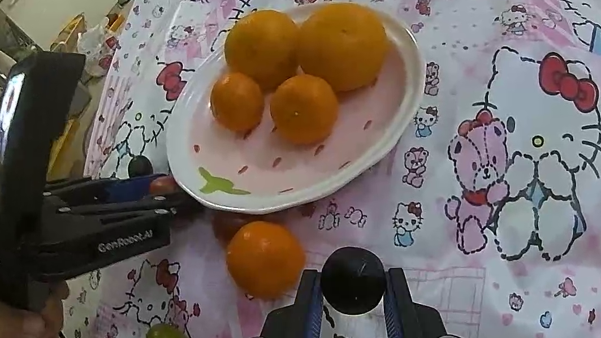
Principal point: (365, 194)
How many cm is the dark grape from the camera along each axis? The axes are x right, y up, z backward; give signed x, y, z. 0.0, -2.9, -11.2
